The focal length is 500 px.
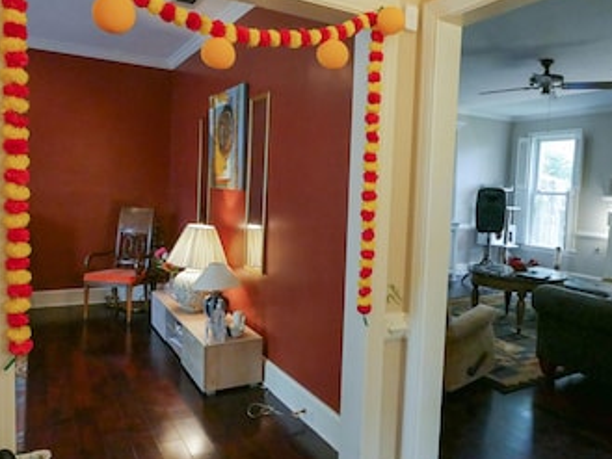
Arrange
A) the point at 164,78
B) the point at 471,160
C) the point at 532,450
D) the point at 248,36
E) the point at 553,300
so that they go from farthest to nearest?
the point at 471,160 → the point at 164,78 → the point at 553,300 → the point at 532,450 → the point at 248,36

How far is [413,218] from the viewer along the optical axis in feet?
7.05

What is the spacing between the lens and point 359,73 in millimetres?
2107

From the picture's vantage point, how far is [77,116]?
17.6 ft

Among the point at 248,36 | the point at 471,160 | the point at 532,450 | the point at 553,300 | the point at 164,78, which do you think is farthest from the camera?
the point at 471,160

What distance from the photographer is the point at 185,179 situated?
5390 mm

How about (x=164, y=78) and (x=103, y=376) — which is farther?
(x=164, y=78)

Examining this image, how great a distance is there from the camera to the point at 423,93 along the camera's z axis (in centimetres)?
207

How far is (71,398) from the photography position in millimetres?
3232

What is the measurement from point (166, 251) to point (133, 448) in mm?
2775

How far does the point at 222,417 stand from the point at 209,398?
267 millimetres

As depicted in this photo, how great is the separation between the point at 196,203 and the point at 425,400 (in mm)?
3403

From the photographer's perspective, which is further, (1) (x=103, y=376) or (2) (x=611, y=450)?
(1) (x=103, y=376)

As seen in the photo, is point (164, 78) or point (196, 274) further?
point (164, 78)

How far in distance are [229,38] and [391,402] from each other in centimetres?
167

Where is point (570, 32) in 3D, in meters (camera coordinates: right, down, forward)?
(2.09, -1.56, 3.85)

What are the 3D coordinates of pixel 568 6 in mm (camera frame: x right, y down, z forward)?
(1778, -1509, 3294)

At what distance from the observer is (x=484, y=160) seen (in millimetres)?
8199

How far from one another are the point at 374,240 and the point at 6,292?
4.32 feet

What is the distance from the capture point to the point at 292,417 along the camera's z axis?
3023 mm

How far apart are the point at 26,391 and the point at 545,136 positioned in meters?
7.67

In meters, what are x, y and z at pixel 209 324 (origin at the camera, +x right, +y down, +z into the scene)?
(-0.65, 0.64, 3.44)

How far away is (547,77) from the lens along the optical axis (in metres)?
4.48
